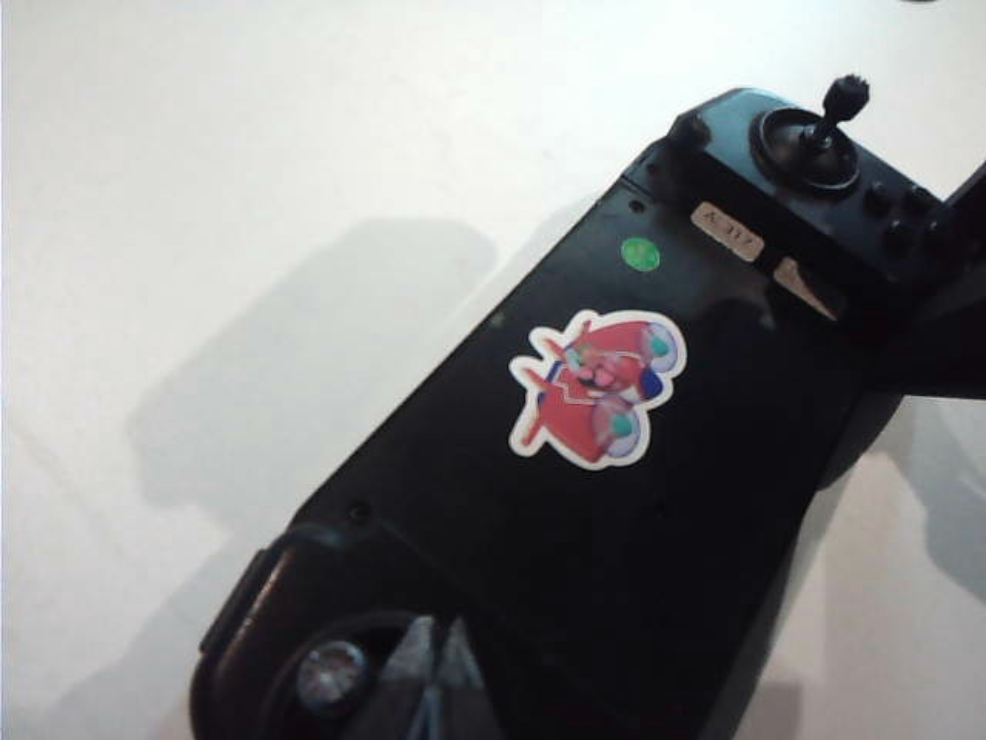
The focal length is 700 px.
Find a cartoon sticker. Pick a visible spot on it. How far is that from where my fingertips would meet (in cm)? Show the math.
Where the fingertips would meet: at (437, 652), depth ≈ 9.5 cm
Cartoon sticker: at (604, 370), depth ≈ 15.3 cm
Forward = object depth − fingertip depth = 15.3 − 9.5 = 5.8 cm
Right of the fingertips ≈ 3.1 cm
Down from the fingertips ≈ -3.8 cm
Distance = √(forward² + right² + down²) = √(5.8² + 3.1² + (-3.8)²) = 7.6 cm
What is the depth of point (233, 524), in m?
0.146
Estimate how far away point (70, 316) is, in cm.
15.5
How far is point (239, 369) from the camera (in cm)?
16.1
